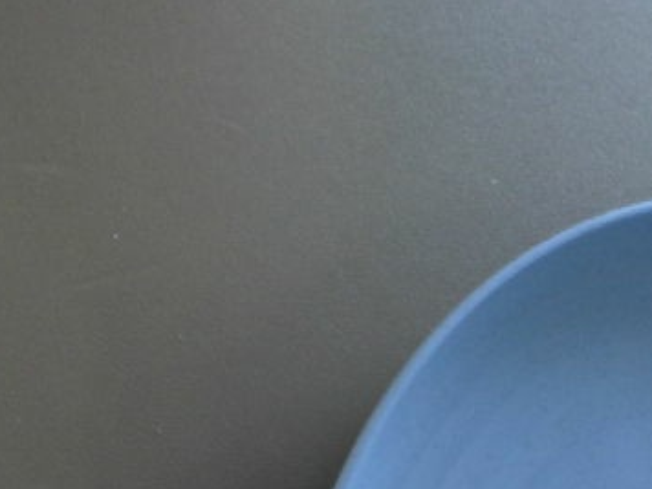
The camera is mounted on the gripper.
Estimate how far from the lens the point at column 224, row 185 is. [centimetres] ~19.6 centimetres.
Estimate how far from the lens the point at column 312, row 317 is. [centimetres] ~19.7 centimetres.
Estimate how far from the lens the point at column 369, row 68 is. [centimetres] ~21.3 centimetres.
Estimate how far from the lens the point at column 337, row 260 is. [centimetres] ~20.2 centimetres.
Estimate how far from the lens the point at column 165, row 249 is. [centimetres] ~18.9 centimetres.
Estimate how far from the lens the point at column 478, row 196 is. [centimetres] ~21.7 centimetres.
